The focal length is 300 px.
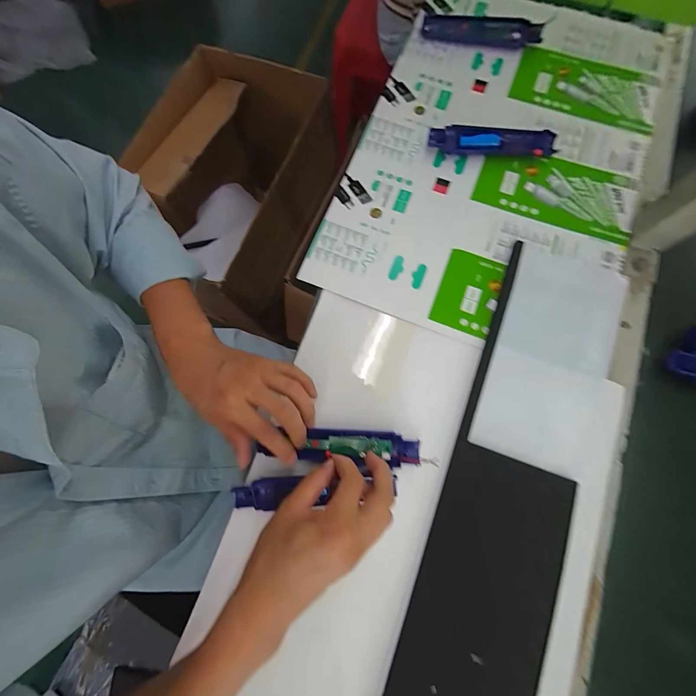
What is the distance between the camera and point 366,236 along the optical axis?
388 millimetres

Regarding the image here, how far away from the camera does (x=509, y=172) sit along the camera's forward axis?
0.411m

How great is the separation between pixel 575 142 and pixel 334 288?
40.3 cm

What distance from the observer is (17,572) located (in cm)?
20.4

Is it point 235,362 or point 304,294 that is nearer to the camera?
point 235,362

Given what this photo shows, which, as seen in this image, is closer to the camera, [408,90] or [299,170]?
[408,90]

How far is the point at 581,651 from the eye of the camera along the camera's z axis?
0.298 m

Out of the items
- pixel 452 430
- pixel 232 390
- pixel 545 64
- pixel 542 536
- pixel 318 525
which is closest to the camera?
pixel 318 525

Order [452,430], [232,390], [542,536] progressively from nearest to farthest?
[232,390] → [452,430] → [542,536]

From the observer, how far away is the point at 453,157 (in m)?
0.412

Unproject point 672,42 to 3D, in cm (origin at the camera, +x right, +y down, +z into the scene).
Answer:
(49.2, -46.3, 46.0)

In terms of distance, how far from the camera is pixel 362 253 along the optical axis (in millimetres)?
381

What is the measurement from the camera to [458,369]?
358 mm

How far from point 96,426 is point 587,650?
0.511 meters

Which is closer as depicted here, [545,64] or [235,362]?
[235,362]

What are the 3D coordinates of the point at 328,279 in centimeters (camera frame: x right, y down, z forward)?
(-2.4, -8.4, 37.2)

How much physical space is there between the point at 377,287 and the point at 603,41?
54.9 centimetres

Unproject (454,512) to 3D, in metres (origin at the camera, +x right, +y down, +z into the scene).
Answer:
(0.159, 0.247, 0.454)

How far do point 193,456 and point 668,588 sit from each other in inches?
22.54

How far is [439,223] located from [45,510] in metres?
0.480

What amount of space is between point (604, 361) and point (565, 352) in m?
0.044

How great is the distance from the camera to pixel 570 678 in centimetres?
28.7

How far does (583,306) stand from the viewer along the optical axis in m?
0.370
